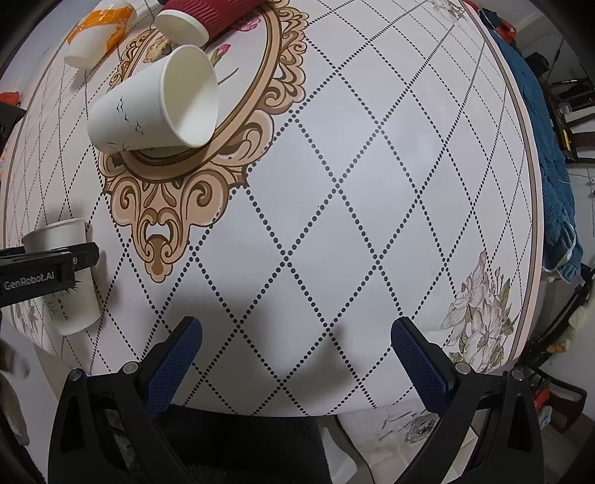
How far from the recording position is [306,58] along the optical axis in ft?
0.48

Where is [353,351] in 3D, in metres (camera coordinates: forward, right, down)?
(0.171, 0.047, 0.080)

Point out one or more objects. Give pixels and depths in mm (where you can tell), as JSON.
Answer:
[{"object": "red ribbed cup", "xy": [207, 18]}, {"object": "orange-patterned cup", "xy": [97, 33]}, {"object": "bare patterned table", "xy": [372, 167], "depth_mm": 159}]

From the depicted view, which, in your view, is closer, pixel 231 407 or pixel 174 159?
pixel 174 159

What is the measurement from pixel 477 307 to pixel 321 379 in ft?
0.57

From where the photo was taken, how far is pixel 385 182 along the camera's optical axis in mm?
160

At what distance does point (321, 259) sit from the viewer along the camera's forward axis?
16.3 cm

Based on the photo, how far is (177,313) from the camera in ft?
0.53

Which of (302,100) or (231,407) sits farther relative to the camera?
(231,407)

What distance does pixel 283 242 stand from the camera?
16.1 centimetres

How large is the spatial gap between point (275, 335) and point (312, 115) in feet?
0.56

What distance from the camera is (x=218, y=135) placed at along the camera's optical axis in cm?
15.1

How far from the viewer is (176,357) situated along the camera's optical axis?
0.271 feet

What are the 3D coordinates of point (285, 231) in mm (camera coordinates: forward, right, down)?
(160, -7, -15)

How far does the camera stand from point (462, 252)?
0.17m

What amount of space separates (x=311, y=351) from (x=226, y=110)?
7.93 inches

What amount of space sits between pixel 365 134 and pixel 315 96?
1.99 inches
